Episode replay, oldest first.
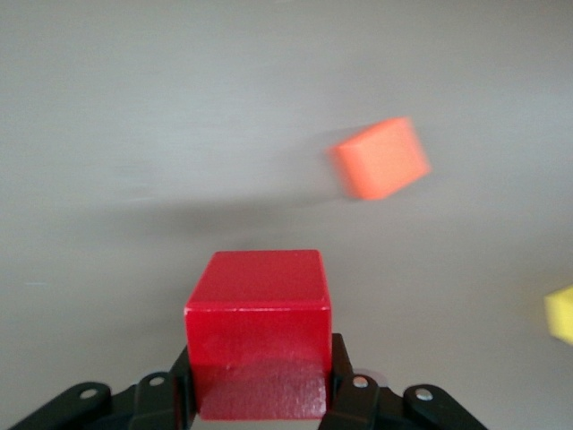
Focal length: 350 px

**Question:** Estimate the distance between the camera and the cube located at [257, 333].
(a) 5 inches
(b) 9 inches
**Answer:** a

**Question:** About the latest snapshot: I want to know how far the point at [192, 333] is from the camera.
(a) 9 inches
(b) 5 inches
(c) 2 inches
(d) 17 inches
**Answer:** b

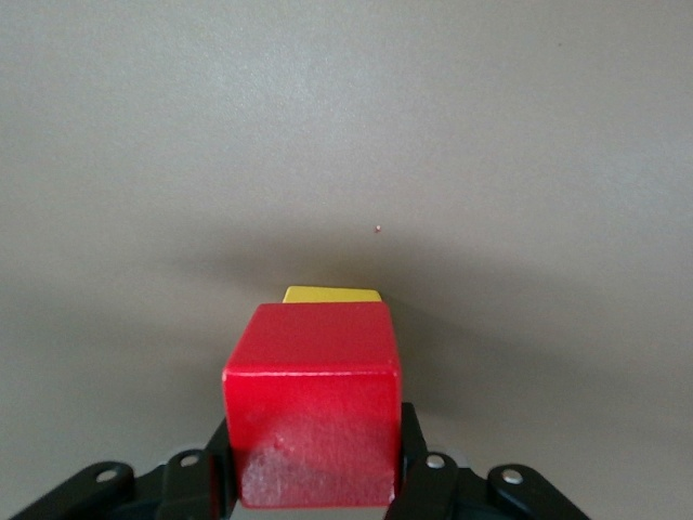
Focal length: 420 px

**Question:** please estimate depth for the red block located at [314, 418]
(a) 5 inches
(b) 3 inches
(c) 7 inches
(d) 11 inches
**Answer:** a

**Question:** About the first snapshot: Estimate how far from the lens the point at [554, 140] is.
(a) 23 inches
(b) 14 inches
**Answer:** b

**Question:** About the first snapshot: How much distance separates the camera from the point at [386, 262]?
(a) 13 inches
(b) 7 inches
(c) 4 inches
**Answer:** a

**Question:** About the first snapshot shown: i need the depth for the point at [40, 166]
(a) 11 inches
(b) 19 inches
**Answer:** a

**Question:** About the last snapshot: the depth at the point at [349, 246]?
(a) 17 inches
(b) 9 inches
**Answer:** b

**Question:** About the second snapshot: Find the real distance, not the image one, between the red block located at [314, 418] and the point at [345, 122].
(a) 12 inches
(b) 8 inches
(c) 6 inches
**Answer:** c

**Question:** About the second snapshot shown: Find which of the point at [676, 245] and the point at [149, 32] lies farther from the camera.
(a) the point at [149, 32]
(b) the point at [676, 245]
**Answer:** b

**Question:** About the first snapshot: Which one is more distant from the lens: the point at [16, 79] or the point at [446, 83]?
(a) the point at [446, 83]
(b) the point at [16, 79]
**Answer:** a

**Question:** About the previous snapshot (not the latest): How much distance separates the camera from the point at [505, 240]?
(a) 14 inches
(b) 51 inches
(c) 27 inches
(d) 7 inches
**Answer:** a

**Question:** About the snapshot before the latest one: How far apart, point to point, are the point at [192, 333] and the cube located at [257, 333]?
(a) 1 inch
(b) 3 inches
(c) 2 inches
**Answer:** a

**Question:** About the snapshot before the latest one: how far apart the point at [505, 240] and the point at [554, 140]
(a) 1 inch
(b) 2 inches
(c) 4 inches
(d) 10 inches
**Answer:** c

